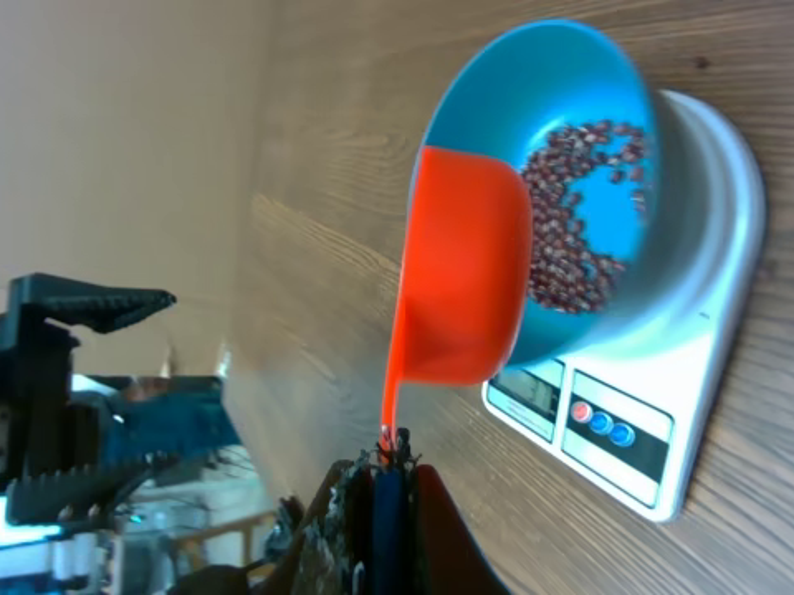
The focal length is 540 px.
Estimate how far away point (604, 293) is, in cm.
27.9
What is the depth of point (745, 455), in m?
0.256
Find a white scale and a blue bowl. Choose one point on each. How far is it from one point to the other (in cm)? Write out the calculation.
White scale: at (609, 404), depth: about 29.8 cm
Blue bowl: at (550, 76), depth: about 28.4 cm
Offset in the image plane: about 18.1 cm
Depth offset = 29.8 - 28.4 = 1.4 cm
Straight-line distance = sqrt(offset in the image plane^2 + depth offset^2) = sqrt(18.1^2 + 1.4^2) = 18.2 cm
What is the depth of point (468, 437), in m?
0.429
